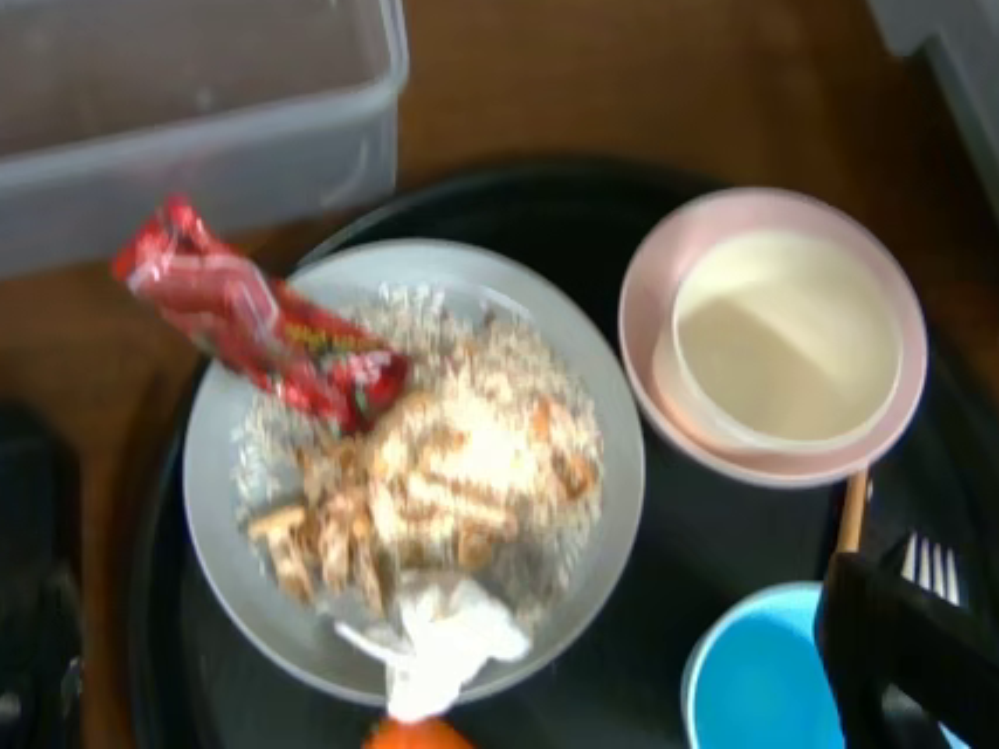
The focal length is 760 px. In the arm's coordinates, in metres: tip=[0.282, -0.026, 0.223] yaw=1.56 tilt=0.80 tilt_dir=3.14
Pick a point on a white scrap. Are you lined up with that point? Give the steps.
White scrap: pixel (433, 630)
Spot straight below the gripper: (457, 603)
Gap right in the image ≈ -0.009 m
Gap up in the image ≈ -0.010 m
Image right, in the arm's axes = (cos(yaw), sin(yaw)) = (cos(1.56), sin(1.56)) = (0.011, 1.000)
Image up, in the arm's axes = (-sin(yaw), cos(yaw)) = (-1.000, 0.011)
Move = gap right × image right + gap up × image up = -0.009 × (0.011, 1.000) + (-0.010) × (-1.000, 0.011) = (0.010, -0.009) m
Goal = tip + move = (0.282, -0.026) + (0.010, -0.009) = (0.292, -0.035) m
Length of the move = √(0.010² + (-0.009)²) = 0.013 m
Lined up (within 0.02 m)? 0.013 < 0.02, so yes
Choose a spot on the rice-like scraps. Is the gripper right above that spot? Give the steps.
Rice-like scraps: pixel (478, 457)
Spot straight below the gripper: (457, 603)
Gap right in the image ≈ 0.008 m
Gap up in the image ≈ 0.056 m
Image right, in the arm's axes = (cos(yaw), sin(yaw)) = (cos(1.56), sin(1.56)) = (0.011, 1.000)
Image up, in the arm's axes = (-sin(yaw), cos(yaw)) = (-1.000, 0.011)
Move = gap right × image right + gap up × image up = 0.008 × (0.011, 1.000) + 0.056 × (-1.000, 0.011) = (-0.056, 0.009) m
Goal = tip + move = (0.282, -0.026) + (-0.056, 0.009) = (0.226, -0.017) m
Length of the move = √((-0.056)² + 0.009²) = 0.057 m
Lined up (within 0.02 m)? 0.057 ≥ 0.02, so no
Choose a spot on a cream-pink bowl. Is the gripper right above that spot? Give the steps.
Cream-pink bowl: pixel (646, 352)
Spot straight below the gripper: (457, 603)
Gap right in the image ≈ 0.075 m
Gap up in the image ≈ 0.094 m
Image right, in the arm's axes = (cos(yaw), sin(yaw)) = (cos(1.56), sin(1.56)) = (0.011, 1.000)
Image up, in the arm's axes = (-sin(yaw), cos(yaw)) = (-1.000, 0.011)
Move = gap right × image right + gap up × image up = 0.075 × (0.011, 1.000) + 0.094 × (-1.000, 0.011) = (-0.093, 0.076) m
Goal = tip + move = (0.282, -0.026) + (-0.093, 0.076) = (0.189, 0.050) m
Length of the move = √((-0.093)² + 0.076²) = 0.120 m
Lined up (within 0.02 m)? 0.120 ≥ 0.02, so no
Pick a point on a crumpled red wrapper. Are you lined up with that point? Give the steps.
Crumpled red wrapper: pixel (256, 328)
Spot straight below the gripper: (457, 603)
Gap right in the image ≈ -0.062 m
Gap up in the image ≈ 0.079 m
Image right, in the arm's axes = (cos(yaw), sin(yaw)) = (cos(1.56), sin(1.56)) = (0.011, 1.000)
Image up, in the arm's axes = (-sin(yaw), cos(yaw)) = (-1.000, 0.011)
Move = gap right × image right + gap up × image up = -0.062 × (0.011, 1.000) + 0.079 × (-1.000, 0.011) = (-0.080, -0.061) m
Goal = tip + move = (0.282, -0.026) + (-0.080, -0.061) = (0.202, -0.087) m
Length of the move = √((-0.080)² + (-0.061)²) = 0.101 m
Lined up (within 0.02 m)? 0.101 ≥ 0.02, so no
